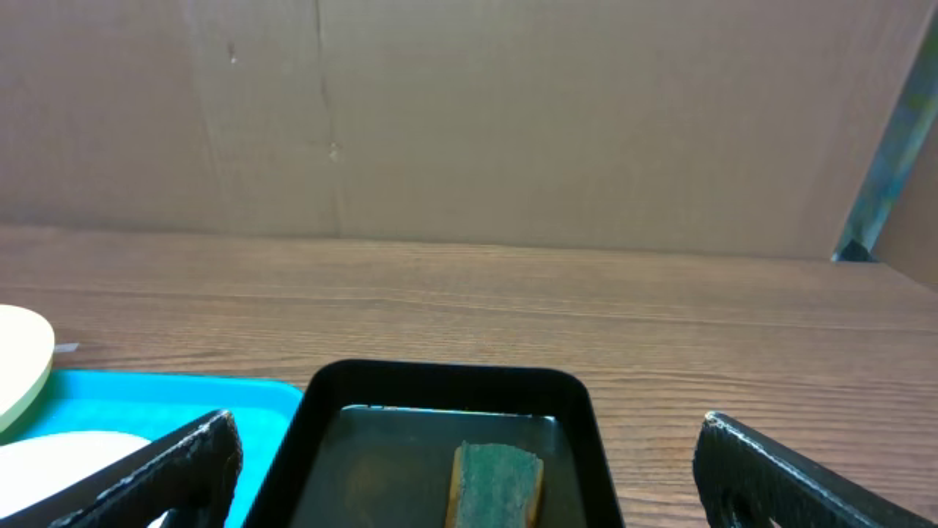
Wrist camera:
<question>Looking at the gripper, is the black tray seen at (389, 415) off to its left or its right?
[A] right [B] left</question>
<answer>[B]</answer>
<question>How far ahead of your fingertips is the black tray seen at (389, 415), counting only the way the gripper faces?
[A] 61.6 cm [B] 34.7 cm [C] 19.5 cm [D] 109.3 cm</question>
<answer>[C]</answer>
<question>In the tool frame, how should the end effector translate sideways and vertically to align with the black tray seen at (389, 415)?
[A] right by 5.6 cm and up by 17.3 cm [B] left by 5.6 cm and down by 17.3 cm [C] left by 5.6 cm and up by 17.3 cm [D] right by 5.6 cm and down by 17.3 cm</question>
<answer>[B]</answer>
